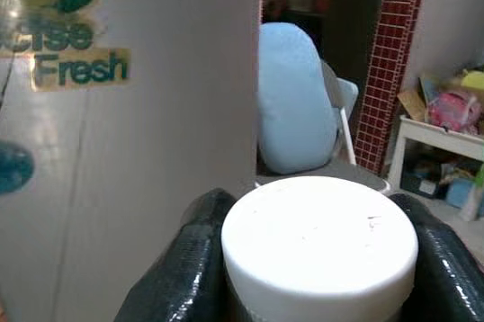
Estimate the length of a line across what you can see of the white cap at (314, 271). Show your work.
Physical size ≈ 3.2 cm
Edge pixels: (228, 271), (413, 271)
Apparent size = 413 - 228 = 185 px
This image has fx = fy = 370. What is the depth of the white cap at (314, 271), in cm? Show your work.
Depth = focal length × physical size / apparent size = 370 × 3.2 / 185 = 6.4 cm
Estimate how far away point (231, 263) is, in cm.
6.2
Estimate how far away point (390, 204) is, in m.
0.074
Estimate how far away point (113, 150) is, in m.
0.507
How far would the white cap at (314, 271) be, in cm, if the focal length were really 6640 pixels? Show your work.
Depth = focal length × physical size / apparent size = 6640 × 3.2 / 185 = 114.9 cm
